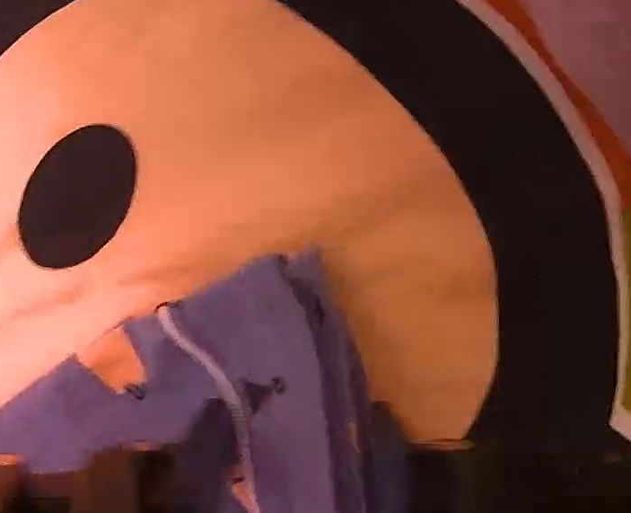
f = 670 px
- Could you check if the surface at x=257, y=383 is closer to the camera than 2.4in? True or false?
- false
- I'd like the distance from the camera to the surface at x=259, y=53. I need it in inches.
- The camera is 7in from the surface at x=259, y=53.
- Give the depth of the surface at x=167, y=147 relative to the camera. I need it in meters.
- It's about 0.17m away.
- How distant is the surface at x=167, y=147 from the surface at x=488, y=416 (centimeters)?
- About 11cm apart.
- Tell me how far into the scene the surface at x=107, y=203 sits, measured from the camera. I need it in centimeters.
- 17cm or so.
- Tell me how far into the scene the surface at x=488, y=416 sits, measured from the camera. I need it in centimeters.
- The surface at x=488, y=416 sits about 16cm away.
